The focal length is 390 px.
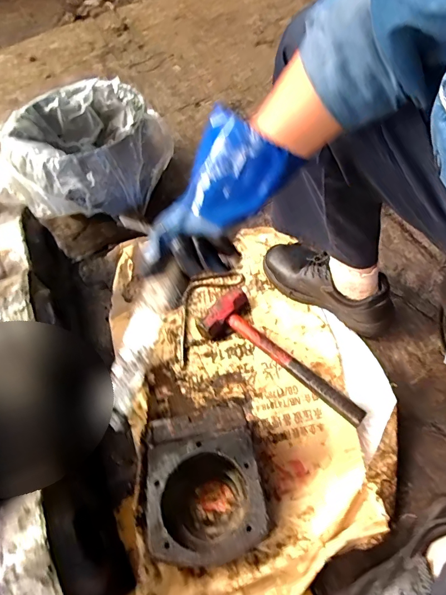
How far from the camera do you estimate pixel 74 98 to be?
89.2 cm

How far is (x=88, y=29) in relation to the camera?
1.289 metres

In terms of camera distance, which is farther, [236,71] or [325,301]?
[236,71]

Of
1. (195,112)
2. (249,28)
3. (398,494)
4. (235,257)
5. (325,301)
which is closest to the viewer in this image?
(235,257)

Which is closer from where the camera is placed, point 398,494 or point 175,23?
point 398,494

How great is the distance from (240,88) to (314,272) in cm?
68.0

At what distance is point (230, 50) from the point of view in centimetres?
115.0

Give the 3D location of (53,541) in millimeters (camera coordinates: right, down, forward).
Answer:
(-188, 270, 458)

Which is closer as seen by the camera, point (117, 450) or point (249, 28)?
point (117, 450)

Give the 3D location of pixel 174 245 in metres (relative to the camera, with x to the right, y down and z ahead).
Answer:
(-0.053, -0.057, 0.427)

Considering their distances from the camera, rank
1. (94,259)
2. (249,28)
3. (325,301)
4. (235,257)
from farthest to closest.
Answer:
1. (249,28)
2. (94,259)
3. (325,301)
4. (235,257)

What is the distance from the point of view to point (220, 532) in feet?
1.918

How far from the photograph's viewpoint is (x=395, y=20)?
276 mm

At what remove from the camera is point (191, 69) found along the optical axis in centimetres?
114.1

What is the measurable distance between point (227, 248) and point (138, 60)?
105.5 cm

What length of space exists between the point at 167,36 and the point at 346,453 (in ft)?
4.245

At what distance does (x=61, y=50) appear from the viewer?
1.264 metres

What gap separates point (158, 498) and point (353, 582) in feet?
0.974

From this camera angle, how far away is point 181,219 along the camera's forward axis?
0.425 m

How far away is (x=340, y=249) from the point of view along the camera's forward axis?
0.596m

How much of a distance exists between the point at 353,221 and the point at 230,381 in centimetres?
34.7

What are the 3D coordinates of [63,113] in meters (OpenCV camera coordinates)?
(-0.368, -0.426, 0.895)

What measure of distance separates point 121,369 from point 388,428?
1.381 feet
